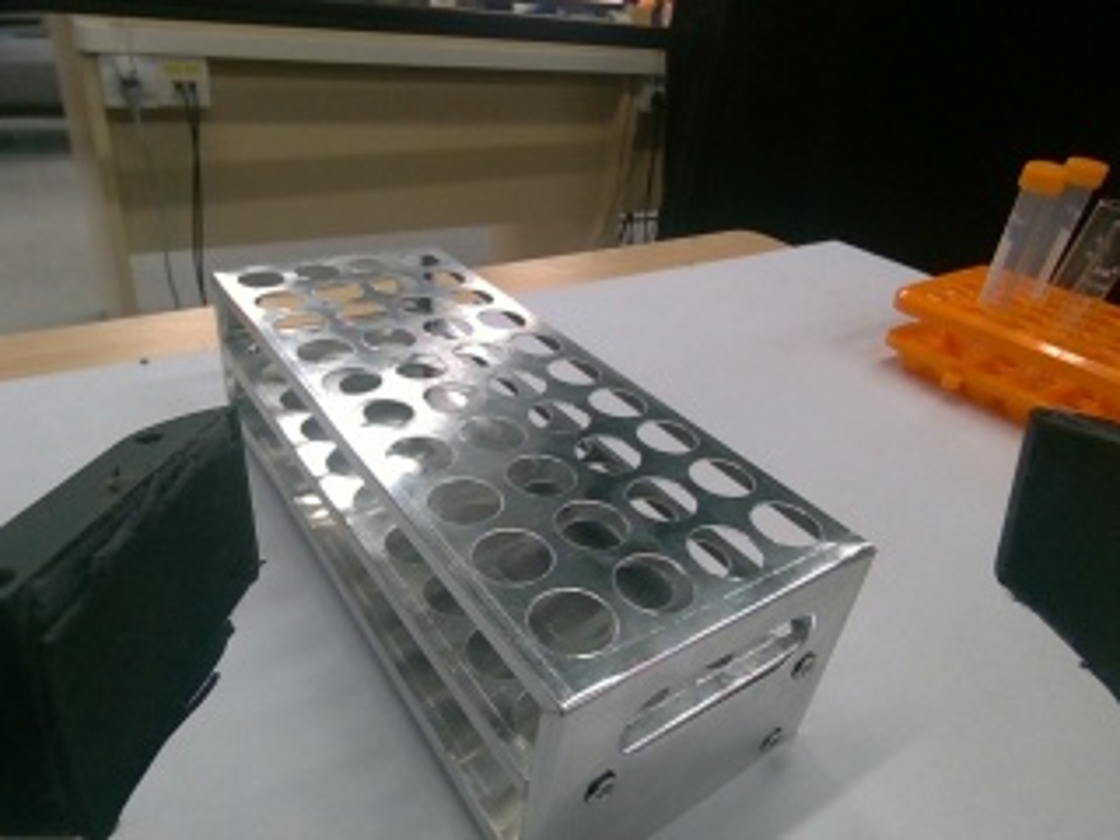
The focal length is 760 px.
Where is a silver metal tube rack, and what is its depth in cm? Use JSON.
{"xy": [540, 526], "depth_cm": 18.7}
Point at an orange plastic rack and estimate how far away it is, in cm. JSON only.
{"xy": [1104, 362], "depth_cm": 38.8}
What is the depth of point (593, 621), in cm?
16.2
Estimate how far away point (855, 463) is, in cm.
37.3
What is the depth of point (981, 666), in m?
0.264
